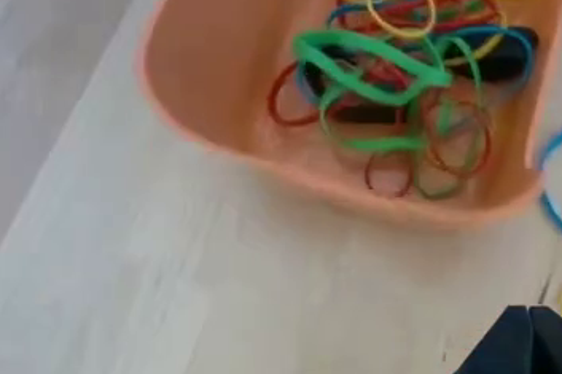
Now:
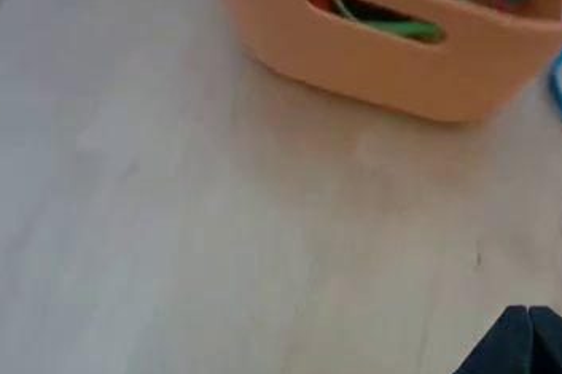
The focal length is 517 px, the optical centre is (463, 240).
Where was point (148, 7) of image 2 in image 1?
hidden
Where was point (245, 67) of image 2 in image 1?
[253, 177]
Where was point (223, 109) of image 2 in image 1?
[233, 218]
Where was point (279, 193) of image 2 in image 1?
[276, 296]
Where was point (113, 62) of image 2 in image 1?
[147, 179]
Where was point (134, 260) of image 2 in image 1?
[162, 355]
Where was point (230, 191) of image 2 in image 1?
[236, 295]
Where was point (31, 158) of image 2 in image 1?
[87, 269]
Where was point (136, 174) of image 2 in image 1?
[164, 281]
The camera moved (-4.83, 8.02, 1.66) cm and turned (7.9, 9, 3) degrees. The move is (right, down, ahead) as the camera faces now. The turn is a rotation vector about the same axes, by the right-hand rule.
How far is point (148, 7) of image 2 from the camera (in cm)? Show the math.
In image 1: hidden, so can't triangulate
Depth ≈ 20.9 cm
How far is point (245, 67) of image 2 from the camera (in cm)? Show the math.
In image 1: (253, 177)
Lens distortion: small
With the camera's turn undone = (253, 177) rotated by (-7.9, -9, -3) degrees = (151, 261)
Parallax in y = 261 - 67 = 194 px
Pixels from centre = 261 - 240 = 21 px
Depth = (focal length × move down - pixels from centre × move ahead) / parallax = (517 × 8.02 - 21 × 1.66) / 194 = (4146.34 - 34.86) / 194 = 4111.48 / 194 = 21.2 cm
